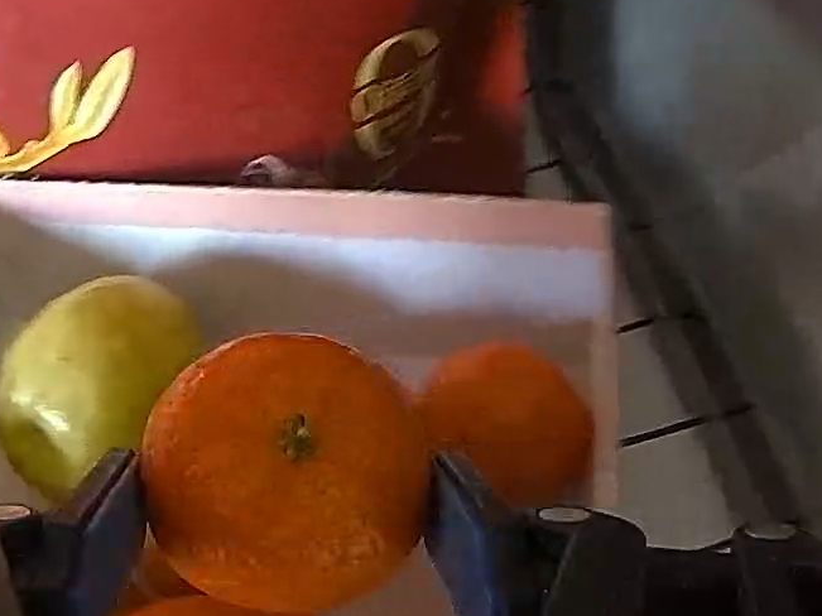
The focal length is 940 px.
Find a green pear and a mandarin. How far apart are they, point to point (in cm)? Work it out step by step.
Green pear: pixel (91, 362), depth: about 22.9 cm
Mandarin: pixel (287, 465), depth: about 12.1 cm
Gap across the image: about 4.8 cm
Depth gap = 22.9 - 12.1 = 10.8 cm
Straight-line distance = sqrt(gap across the image^2 + depth gap^2) = sqrt(4.8^2 + 10.8^2) = 11.8 cm
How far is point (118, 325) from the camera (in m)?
0.234
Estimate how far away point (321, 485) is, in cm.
12.1
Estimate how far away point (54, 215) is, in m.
0.265
